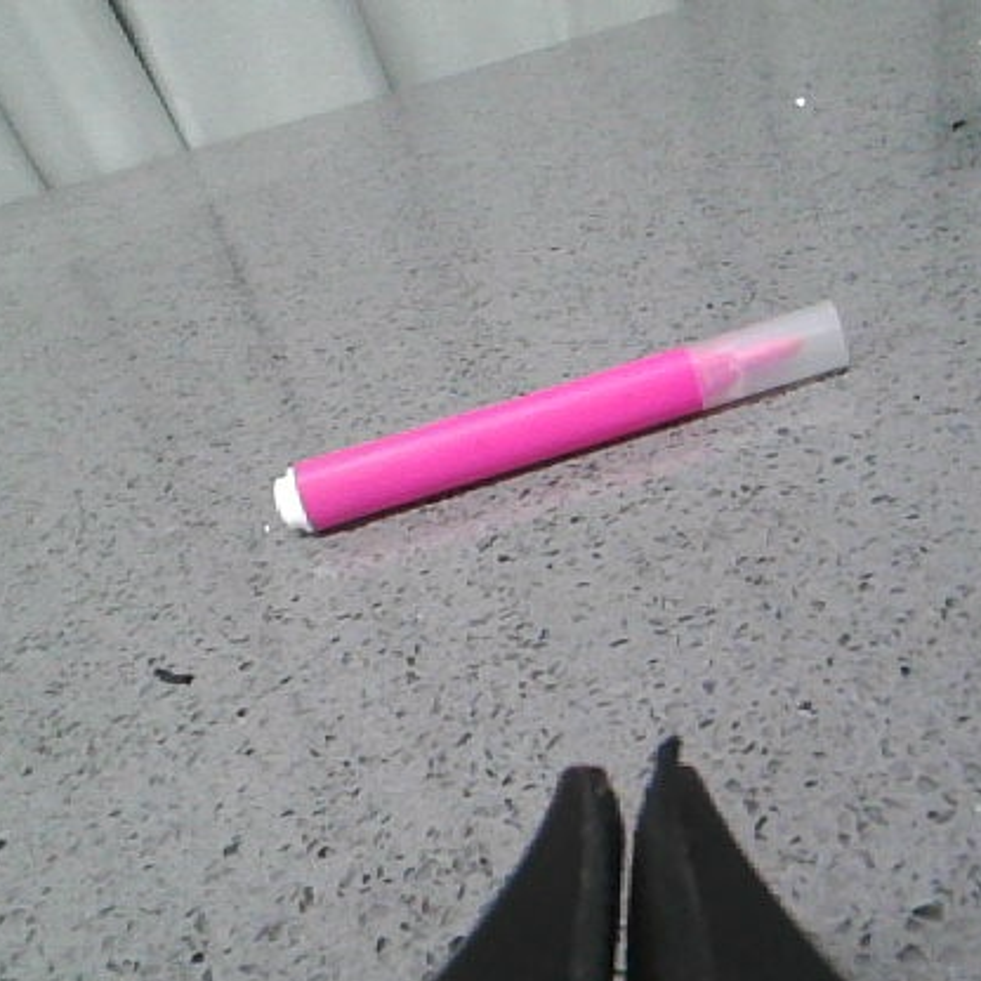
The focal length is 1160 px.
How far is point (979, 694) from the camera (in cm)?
17.9
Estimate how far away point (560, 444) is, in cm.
26.0
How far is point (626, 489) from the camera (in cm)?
25.0
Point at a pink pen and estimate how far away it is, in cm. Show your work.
Pixel: (347, 484)
Edge pixels: (276, 506), (843, 335)
Size in pixels = √((843 − 276)² + (506 − 335)²) = 592 px
Physical size ≈ 13.3 cm
Distance from the camera = focal length × physical size / size in pixels = 1160 × 13.3 / 592 = 26.1 cm
